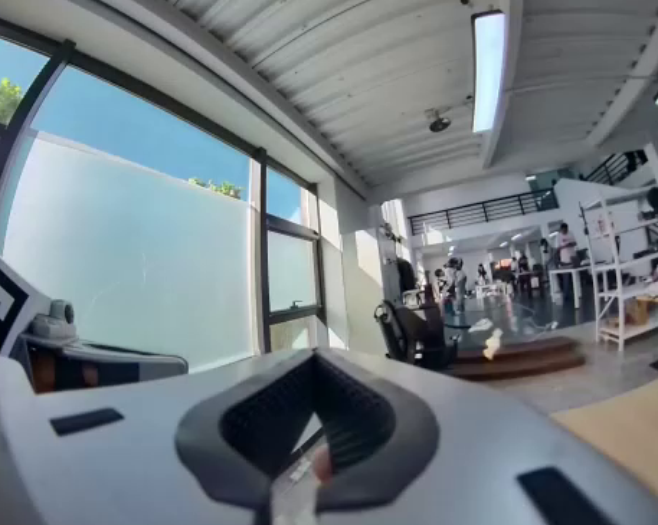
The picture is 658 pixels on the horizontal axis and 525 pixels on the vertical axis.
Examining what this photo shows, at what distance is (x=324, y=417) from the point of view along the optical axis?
0.326 ft

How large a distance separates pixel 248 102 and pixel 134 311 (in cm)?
153.5

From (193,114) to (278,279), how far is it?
148.4 centimetres

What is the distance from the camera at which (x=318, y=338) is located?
2323mm

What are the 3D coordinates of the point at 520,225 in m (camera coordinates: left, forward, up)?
(-4.384, 4.025, 0.736)

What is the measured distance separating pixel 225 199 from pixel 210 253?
0.433 metres

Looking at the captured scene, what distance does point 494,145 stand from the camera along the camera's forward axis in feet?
6.440

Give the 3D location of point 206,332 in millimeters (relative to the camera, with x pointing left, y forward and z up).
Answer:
(778, 1265, -470)

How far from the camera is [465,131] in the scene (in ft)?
6.574

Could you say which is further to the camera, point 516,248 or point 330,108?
point 516,248

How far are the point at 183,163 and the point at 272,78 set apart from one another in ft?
3.060

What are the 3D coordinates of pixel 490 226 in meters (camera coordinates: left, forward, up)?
(-3.693, 4.304, 0.738)

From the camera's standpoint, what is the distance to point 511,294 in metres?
4.070

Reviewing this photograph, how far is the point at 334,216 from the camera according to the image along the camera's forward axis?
93.45 inches

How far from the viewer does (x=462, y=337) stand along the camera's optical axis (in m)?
3.039

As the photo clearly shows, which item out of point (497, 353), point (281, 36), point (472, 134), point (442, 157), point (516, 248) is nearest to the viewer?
point (281, 36)

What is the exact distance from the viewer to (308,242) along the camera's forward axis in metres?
2.346

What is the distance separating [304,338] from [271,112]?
7.049ft

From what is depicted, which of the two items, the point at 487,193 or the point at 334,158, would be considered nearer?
the point at 334,158

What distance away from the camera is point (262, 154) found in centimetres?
170.6

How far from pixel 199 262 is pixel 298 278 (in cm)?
102.5

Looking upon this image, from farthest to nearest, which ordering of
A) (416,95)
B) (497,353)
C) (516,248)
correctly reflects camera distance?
(516,248), (497,353), (416,95)

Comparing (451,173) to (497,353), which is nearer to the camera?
(497,353)
